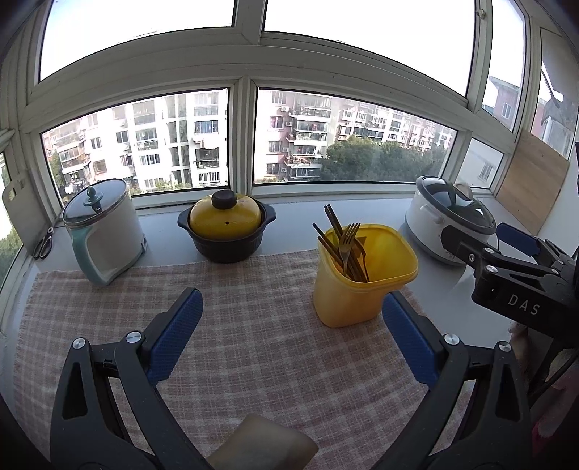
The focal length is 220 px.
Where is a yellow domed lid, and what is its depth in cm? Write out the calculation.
Pixel: (226, 214)
Opposite edges: (189, 214), (261, 214)
Size in the image = 261 - 189 = 72 px
True size ~ 14.3 cm
Distance = focal length * true size / size in the image = 220 * 14.3 / 72 = 43.7 cm
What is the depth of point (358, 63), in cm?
41.4
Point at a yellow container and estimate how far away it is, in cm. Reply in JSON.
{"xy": [342, 302], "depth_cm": 28.4}
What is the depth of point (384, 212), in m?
0.659
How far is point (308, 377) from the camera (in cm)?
27.3
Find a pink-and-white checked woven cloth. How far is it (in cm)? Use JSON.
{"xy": [260, 353], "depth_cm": 29.9}
